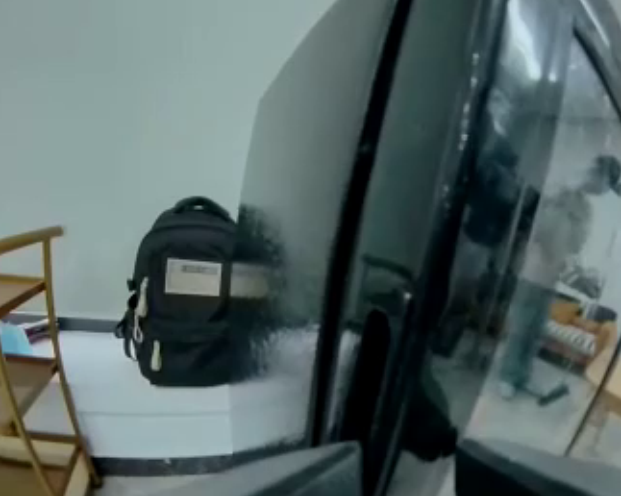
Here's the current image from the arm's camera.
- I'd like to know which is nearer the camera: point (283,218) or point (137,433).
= point (283,218)
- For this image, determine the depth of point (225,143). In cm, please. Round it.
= 87
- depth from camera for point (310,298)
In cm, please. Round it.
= 13
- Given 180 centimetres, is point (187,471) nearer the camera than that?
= yep
